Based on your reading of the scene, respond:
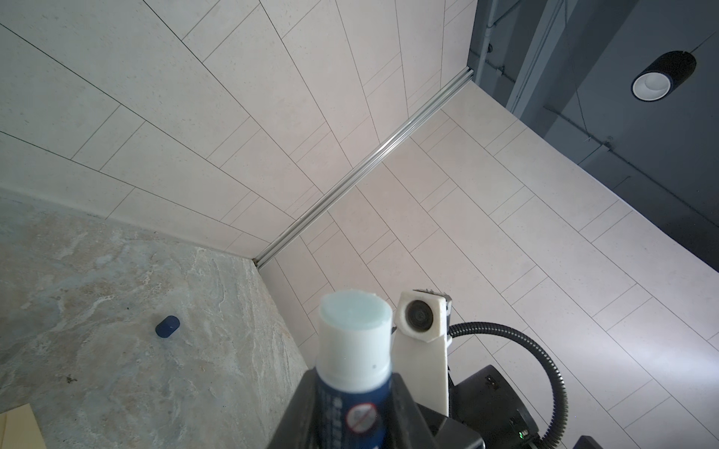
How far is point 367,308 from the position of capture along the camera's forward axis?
77 mm

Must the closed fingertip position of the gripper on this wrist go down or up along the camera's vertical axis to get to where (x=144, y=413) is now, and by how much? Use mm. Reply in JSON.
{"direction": "down", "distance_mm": 166}

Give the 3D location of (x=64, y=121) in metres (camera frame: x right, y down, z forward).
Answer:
(-0.418, -0.165, 0.370)

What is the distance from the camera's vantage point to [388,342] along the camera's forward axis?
7.7 centimetres

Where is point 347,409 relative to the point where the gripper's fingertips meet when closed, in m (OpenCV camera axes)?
(0.001, -0.006, -0.024)

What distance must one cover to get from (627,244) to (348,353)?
90.8 cm

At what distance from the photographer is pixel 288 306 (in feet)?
2.836

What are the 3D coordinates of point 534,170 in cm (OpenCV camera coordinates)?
(55.0, -18.7, 73.5)

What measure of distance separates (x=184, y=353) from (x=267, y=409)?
19.7cm

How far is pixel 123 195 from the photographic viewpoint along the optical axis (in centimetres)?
49.5

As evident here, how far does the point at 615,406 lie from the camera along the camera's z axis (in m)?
0.573

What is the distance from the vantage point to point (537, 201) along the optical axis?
28.13 inches

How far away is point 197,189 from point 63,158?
0.698 feet

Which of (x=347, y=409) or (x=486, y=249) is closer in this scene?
(x=347, y=409)

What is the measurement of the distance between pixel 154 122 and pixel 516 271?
2.921 ft

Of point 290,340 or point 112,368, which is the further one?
point 290,340

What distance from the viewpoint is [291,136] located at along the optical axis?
631 millimetres

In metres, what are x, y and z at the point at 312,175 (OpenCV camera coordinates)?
(-0.110, -0.184, 0.777)

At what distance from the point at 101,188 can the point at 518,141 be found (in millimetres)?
1041

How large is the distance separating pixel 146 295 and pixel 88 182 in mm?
212

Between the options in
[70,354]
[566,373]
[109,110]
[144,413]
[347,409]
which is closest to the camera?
[347,409]

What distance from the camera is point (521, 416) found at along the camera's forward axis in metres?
0.201

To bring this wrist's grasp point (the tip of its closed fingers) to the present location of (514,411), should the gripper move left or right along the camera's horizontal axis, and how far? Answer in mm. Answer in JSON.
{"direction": "right", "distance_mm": 138}

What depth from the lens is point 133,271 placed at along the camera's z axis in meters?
0.458

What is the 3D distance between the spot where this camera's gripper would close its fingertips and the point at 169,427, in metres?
0.402

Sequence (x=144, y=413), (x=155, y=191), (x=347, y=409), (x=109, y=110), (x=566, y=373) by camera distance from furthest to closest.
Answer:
(x=566, y=373) → (x=155, y=191) → (x=109, y=110) → (x=144, y=413) → (x=347, y=409)

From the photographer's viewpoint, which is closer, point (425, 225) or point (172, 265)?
point (172, 265)
